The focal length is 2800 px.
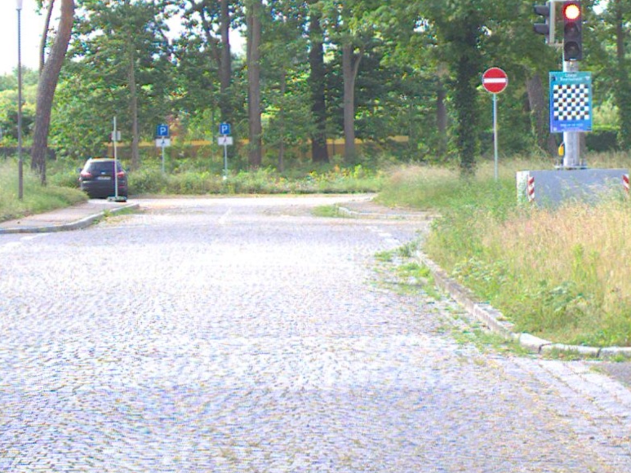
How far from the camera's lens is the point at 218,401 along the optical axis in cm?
1628

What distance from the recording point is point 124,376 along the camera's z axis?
715 inches

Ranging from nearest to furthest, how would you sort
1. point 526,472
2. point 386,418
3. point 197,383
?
point 526,472 → point 386,418 → point 197,383

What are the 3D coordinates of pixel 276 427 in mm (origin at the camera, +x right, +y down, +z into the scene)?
(-206, 1007, 14836)

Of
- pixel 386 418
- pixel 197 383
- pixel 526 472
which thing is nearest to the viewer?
pixel 526 472

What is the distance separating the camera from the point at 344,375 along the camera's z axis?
17985 millimetres

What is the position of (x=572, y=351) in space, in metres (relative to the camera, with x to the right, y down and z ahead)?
(1.96, 0.87, 21.38)

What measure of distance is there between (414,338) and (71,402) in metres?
6.22

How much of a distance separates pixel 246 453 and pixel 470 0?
177ft

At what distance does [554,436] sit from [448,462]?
1.46m

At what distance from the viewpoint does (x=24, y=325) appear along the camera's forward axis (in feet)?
78.8

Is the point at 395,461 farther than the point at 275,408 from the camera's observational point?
No

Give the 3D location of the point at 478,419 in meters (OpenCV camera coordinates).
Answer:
(0.90, 1.00, 15.47)

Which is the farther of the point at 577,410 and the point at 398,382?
the point at 398,382

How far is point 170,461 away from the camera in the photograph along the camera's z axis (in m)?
13.2

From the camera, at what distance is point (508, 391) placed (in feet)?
56.3

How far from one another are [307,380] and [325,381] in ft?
0.38

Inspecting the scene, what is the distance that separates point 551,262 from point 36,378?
8.19m

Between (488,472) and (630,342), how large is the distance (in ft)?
26.4

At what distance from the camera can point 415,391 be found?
17.1 m

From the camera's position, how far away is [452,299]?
28829 millimetres

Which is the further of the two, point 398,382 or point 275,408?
point 398,382

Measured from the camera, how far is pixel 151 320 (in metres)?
24.1
